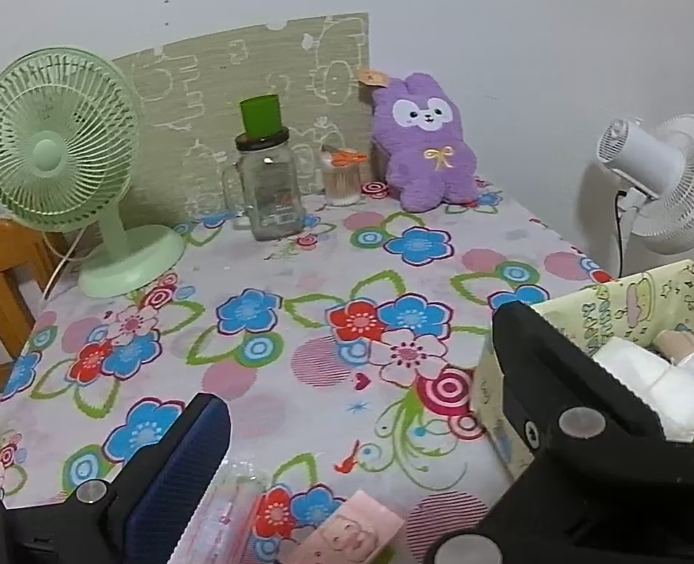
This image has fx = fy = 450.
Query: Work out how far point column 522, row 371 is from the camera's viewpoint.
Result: From the lens, point column 522, row 371 is about 0.08 m away.
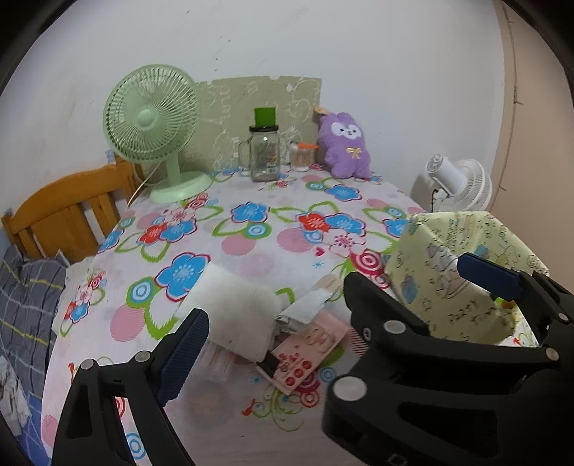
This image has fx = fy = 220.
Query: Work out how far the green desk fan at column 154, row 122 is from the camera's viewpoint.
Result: From the lens, the green desk fan at column 154, row 122 is about 0.31 m away.
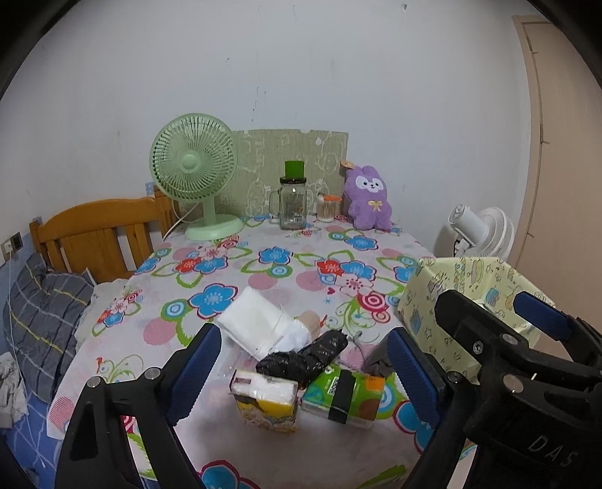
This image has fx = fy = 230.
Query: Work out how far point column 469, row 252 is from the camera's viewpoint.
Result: From the lens, point column 469, row 252 is about 0.72 m away.
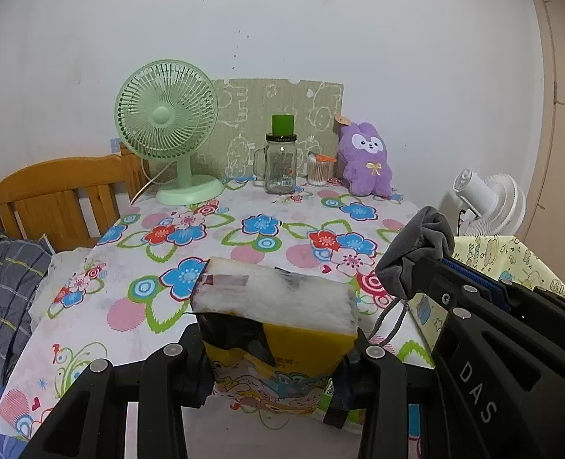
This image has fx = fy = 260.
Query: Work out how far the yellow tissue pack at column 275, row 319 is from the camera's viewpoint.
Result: From the lens, the yellow tissue pack at column 275, row 319 is about 0.06 m away.
